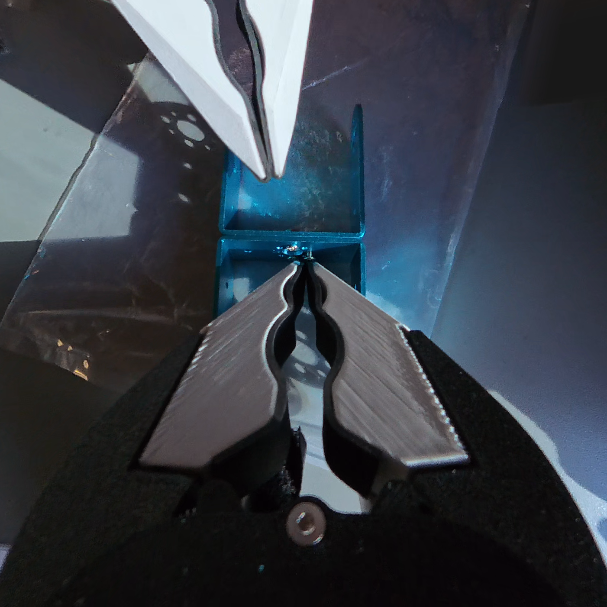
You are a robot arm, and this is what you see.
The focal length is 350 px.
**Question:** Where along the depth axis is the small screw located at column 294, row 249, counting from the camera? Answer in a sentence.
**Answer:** The camera is 14 centimeters from the small screw located at column 294, row 249.

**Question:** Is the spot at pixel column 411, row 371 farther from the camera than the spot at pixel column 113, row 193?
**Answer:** No.

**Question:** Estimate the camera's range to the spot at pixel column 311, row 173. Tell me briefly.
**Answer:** 16 centimeters or so.

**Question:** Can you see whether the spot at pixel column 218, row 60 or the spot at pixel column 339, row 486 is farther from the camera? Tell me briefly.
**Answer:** Looks like the spot at pixel column 339, row 486.

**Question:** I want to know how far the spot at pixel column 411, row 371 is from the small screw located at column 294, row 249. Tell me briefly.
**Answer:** 7 centimeters

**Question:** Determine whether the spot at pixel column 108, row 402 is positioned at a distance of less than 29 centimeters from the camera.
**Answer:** Yes.

